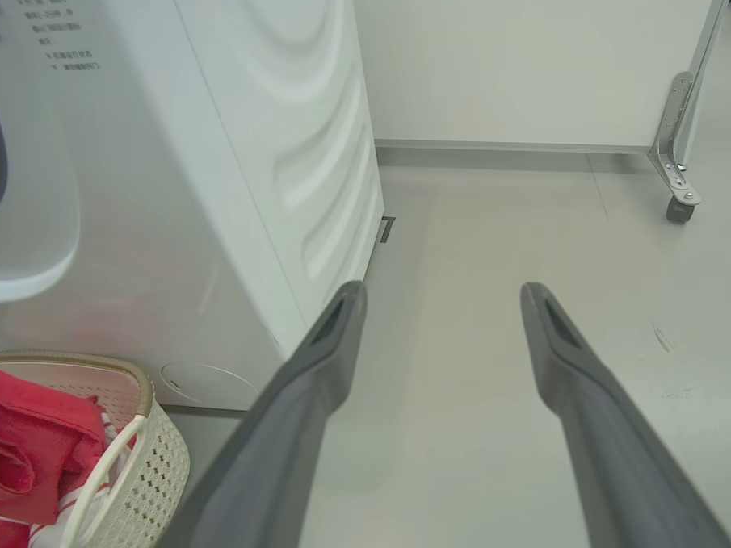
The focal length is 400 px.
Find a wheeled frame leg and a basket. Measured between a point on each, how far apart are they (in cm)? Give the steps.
Wheeled frame leg: at (684, 202), depth: about 71.2 cm
Basket: at (85, 375), depth: about 41.0 cm
Difference across the image: about 87.4 cm
Depth difference = 71.2 - 41.0 = 30.2 cm
Total distance = sqrt(difference across the image^2 + depth difference^2) = sqrt(87.4^2 + 30.2^2) = 92.5 cm
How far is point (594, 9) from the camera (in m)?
0.659
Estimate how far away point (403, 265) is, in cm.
70.6
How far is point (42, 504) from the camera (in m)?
0.304
